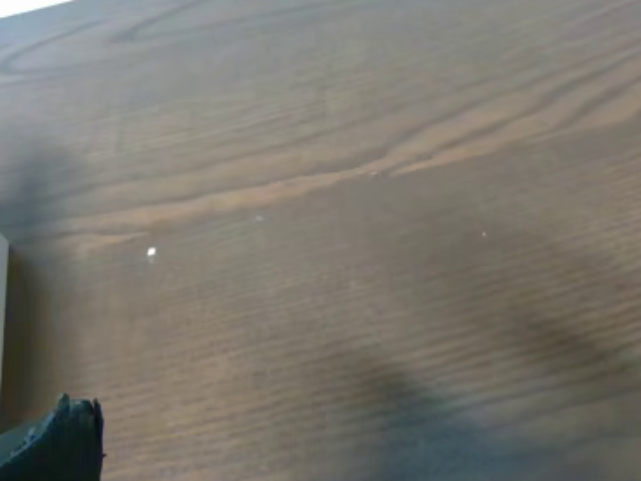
the depth at the spot at (345, 462)? Give it in inches. A rough figure will do. Don't use digits.
nine inches

Does the spot at (93, 314) lie farther from the camera than the spot at (335, 387)? Yes or no?
yes

Depth estimate for the spot at (490, 318), please. Give it in inches. A rough figure will do. Don't use digits.
ten inches

Is the spot at (117, 422) located more distant from the camera compared to the spot at (290, 239)? Yes or no?
no

What's the camera's distance to the spot at (586, 389)? Give it in inches. A rough figure will do. Don't use digits.
eight inches

